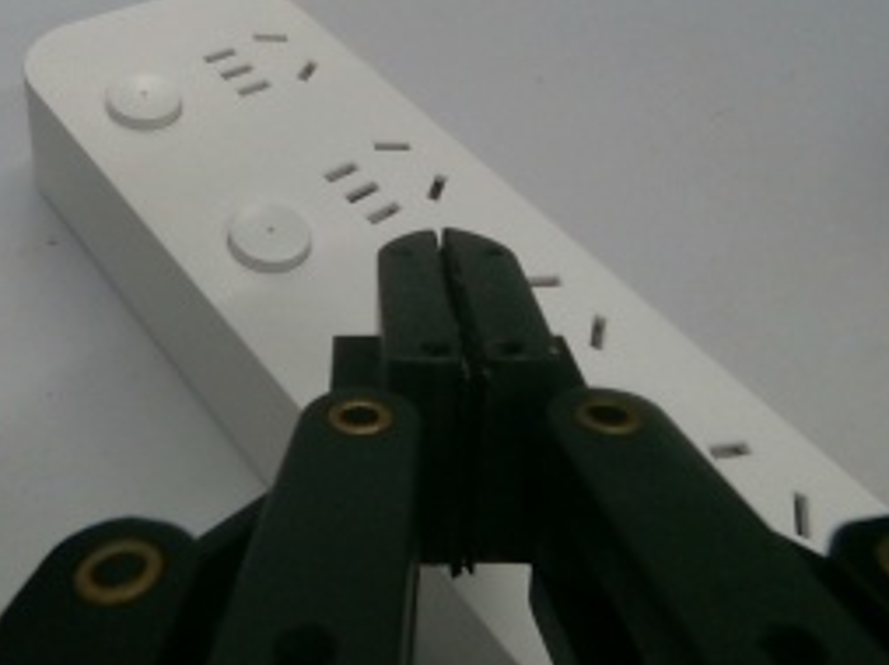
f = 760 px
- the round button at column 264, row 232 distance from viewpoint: 0.132 metres
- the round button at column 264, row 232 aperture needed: 0.014 metres
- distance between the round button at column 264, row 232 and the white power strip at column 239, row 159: 0.021 metres
